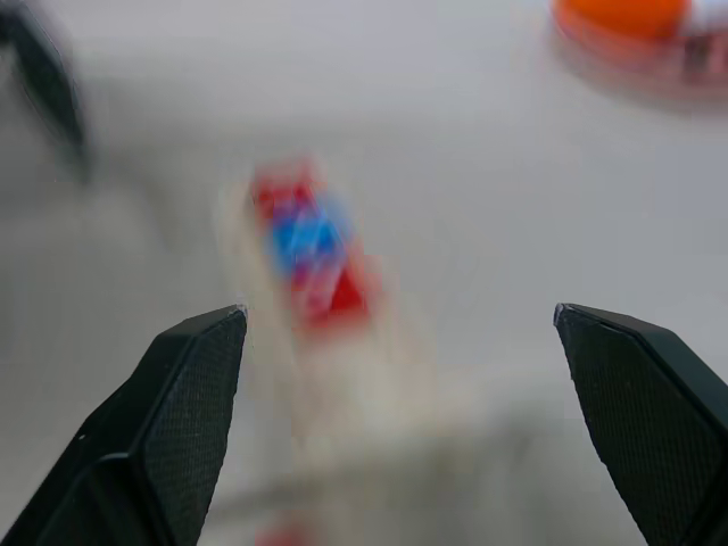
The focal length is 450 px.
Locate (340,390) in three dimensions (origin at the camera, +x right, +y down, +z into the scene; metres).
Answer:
(-0.007, 0.041, 0.156)

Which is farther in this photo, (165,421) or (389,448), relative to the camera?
(389,448)

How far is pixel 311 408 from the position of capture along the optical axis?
0.15 meters

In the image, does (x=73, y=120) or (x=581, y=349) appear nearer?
(x=581, y=349)

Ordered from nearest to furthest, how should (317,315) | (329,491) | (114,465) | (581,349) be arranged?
(114,465)
(581,349)
(329,491)
(317,315)

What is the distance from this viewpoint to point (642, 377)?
0.07 meters

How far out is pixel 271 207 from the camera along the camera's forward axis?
211mm

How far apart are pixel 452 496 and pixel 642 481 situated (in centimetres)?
7.4

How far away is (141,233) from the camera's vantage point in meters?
0.20

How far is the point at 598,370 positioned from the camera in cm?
8.4

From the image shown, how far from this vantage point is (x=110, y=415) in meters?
0.06

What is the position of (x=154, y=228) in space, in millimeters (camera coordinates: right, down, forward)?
(-95, -21, 206)

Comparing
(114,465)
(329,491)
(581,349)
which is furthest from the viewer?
(329,491)

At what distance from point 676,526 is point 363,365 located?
10.8 centimetres

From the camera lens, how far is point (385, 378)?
0.526 ft

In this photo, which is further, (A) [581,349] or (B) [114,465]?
(A) [581,349]

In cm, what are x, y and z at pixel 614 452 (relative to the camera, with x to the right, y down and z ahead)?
(4.5, 3.2, 7.9)

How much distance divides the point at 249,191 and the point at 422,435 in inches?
5.44

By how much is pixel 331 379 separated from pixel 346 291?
0.04 m

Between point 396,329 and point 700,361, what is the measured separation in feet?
0.37

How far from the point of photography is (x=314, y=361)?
0.16m

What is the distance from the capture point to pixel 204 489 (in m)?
0.07

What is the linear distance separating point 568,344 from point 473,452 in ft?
0.21
